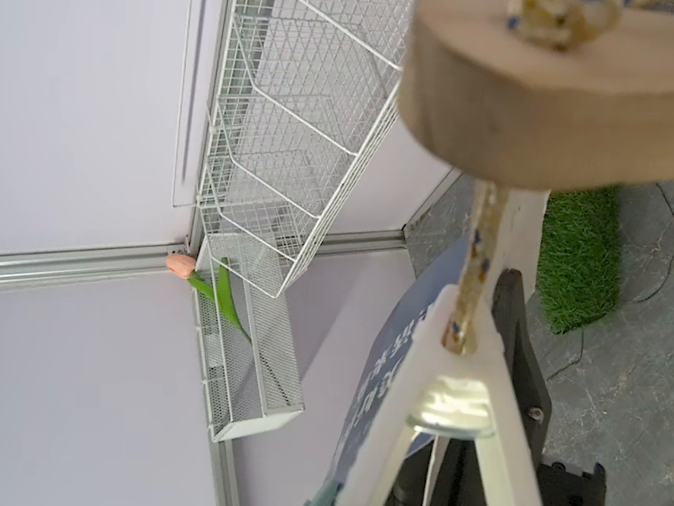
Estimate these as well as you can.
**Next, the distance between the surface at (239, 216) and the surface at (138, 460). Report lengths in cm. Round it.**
37 cm

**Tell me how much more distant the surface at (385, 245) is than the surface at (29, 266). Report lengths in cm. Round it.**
17 cm

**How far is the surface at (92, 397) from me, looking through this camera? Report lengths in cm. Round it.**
87 cm

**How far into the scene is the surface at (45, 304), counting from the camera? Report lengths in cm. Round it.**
91 cm

